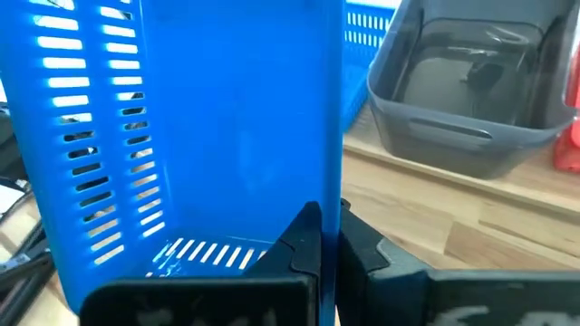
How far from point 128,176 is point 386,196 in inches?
10.61

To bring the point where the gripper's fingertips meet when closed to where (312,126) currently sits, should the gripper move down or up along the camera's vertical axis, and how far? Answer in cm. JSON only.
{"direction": "up", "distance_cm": 3.9}

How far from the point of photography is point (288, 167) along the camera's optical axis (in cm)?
16.8

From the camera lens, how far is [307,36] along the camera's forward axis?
14.9 cm

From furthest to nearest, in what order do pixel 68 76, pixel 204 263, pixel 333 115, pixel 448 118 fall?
pixel 448 118, pixel 204 263, pixel 68 76, pixel 333 115

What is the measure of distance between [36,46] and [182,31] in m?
0.066

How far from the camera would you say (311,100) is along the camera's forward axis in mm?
156

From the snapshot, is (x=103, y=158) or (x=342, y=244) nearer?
(x=342, y=244)

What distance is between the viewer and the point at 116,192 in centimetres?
15.6

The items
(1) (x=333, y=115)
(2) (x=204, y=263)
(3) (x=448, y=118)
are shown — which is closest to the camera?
(1) (x=333, y=115)

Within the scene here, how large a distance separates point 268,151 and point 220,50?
0.062 m

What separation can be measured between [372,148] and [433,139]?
4.80 inches

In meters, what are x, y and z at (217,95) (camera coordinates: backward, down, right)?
(-0.167, -0.039, -0.045)

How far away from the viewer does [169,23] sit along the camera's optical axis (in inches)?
6.36

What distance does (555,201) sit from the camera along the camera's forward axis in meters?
0.296

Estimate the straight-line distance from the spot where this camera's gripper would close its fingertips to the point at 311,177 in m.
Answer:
0.059

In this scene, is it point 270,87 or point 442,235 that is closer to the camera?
point 270,87

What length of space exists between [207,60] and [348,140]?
9.86 inches

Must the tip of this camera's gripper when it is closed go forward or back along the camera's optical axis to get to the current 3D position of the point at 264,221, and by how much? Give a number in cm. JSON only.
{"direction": "forward", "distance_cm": 7.1}

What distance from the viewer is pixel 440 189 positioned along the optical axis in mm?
329

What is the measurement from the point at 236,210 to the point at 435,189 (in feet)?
0.802

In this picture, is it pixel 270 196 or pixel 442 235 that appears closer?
pixel 270 196

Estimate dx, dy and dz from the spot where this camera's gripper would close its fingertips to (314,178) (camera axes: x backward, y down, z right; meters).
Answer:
(-0.057, -0.010, 0.000)

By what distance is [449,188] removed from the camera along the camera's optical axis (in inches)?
12.86

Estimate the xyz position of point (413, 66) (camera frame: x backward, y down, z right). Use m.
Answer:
(-0.382, -0.128, 0.154)

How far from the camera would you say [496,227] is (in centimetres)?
29.9

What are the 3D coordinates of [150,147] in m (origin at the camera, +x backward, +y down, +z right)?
(-0.175, -0.010, -0.087)
